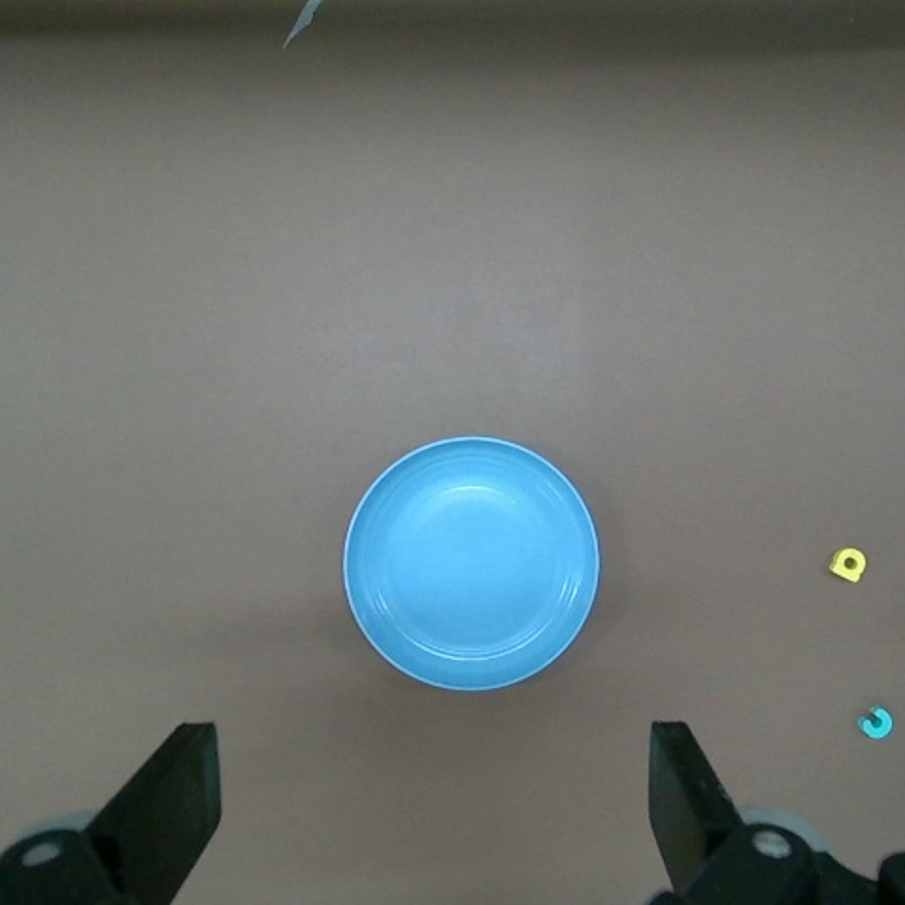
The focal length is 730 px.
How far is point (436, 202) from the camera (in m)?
0.58
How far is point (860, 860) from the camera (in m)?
0.61
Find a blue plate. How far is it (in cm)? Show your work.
Pixel: (470, 555)
Edges: (344, 563), (598, 563)
Size in pixels = 598 - 344 = 254 px
True size: about 19.8 cm
Distance from the camera = focal length * true size / size in pixels = 730 * 19.8 / 254 = 56.9 cm
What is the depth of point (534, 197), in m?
0.58
